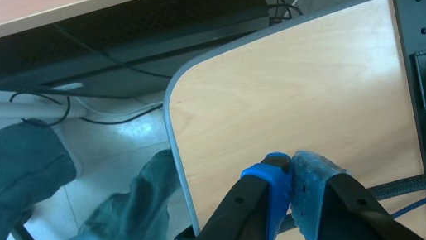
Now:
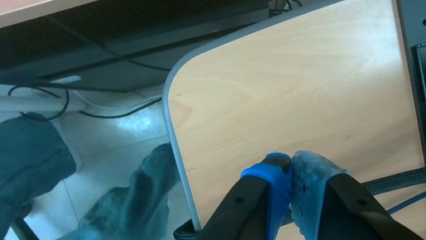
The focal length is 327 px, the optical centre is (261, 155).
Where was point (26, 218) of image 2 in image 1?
[25, 225]
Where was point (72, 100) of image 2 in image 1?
[73, 107]
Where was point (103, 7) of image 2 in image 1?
[106, 15]
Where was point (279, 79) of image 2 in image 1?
[279, 87]
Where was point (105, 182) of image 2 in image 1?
[105, 188]
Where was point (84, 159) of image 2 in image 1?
[85, 165]
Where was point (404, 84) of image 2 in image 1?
[403, 92]
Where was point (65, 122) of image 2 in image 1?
[66, 129]
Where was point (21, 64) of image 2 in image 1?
[23, 72]
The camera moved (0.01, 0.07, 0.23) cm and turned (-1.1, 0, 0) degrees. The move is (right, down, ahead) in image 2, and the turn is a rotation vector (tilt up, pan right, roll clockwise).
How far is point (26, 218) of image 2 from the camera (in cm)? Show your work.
Same point in image 1: (25, 225)
Lens distortion: small
Without the rotation = (25, 225) rotated by (1.1, 0, 0) degrees = (26, 218)
Disparity in x = 26 - 26 = 0 px, too small to triangulate
Depth by eye ≈ 114.6 cm
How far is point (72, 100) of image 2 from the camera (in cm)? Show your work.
Same point in image 1: (73, 107)
Lens distortion: small
Without the rotation = (73, 107) rotated by (1.1, 0, 0) degrees = (72, 101)
Disparity in y = 101 - 100 = 1 px, too small to triangulate
Depth by eye ≈ 100.6 cm
